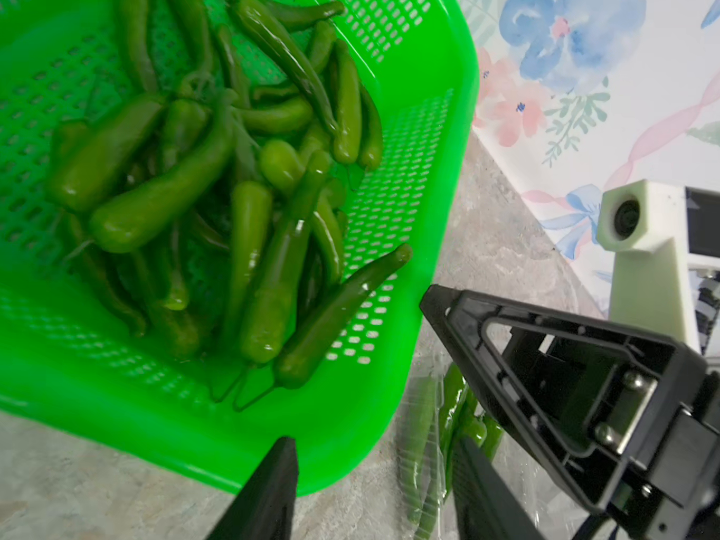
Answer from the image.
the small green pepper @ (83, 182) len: 2.6 inches.
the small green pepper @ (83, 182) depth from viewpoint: 5.9 inches.
